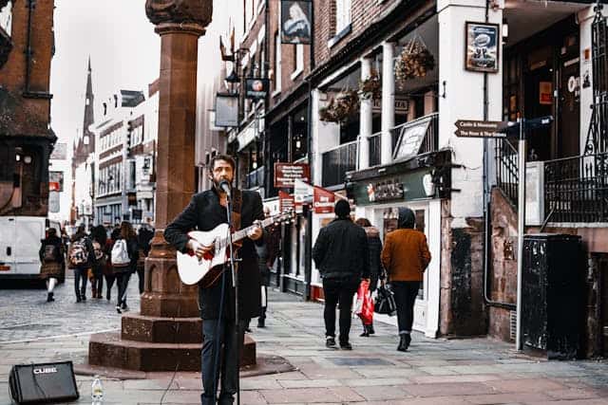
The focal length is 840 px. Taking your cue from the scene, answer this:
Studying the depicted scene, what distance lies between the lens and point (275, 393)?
297 inches

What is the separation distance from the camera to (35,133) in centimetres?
2964

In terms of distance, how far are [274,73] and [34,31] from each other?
11.3 meters

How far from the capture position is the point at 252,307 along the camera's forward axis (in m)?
6.47

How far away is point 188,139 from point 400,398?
145 inches

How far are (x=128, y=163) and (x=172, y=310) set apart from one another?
63.1 metres

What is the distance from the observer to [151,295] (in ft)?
29.6

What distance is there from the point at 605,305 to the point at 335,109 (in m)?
9.24

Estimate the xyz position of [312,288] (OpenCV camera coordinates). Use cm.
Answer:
(20, 212, 2062)

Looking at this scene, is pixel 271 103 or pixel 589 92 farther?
pixel 271 103

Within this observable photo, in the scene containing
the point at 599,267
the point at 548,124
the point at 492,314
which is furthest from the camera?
the point at 548,124

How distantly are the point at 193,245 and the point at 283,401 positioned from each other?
1789mm

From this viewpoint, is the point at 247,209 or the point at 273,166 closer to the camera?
the point at 247,209

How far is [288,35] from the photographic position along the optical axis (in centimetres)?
2077

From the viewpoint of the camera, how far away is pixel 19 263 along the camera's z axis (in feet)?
75.7

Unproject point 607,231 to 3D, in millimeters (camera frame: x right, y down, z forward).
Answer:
(3540, 344, 9820)

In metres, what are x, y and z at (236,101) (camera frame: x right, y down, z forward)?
(-2.55, -3.81, 31.59)

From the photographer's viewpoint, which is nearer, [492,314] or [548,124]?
[492,314]

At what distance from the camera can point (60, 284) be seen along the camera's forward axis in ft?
84.4

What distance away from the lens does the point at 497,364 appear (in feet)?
32.0

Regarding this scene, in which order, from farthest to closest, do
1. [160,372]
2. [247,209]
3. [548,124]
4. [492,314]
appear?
1. [548,124]
2. [492,314]
3. [160,372]
4. [247,209]

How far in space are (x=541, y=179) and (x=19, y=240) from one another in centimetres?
1632

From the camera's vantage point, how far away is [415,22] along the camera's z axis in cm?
1438
